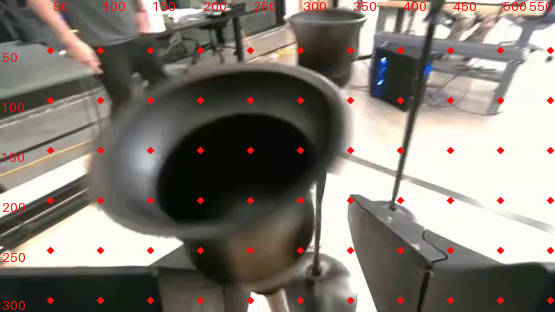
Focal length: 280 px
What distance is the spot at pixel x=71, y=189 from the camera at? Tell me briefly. The camera is 56.2 cm from the spot at pixel x=71, y=189.
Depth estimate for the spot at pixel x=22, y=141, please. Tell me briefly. I'd estimate 249.1 cm.
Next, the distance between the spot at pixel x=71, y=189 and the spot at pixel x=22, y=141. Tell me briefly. Estimated: 273.0 cm.
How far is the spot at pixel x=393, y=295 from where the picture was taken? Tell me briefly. Close to 7.3 cm.
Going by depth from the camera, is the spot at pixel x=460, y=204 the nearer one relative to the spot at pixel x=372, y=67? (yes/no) yes
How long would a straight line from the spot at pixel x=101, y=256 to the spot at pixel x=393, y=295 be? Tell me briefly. approx 50.8 cm
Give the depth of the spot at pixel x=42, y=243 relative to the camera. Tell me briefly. 47.3 cm, roughly.
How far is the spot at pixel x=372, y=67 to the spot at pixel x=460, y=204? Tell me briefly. Close to 166.2 cm.
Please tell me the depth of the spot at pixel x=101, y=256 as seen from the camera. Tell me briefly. Roughly 44.6 cm.
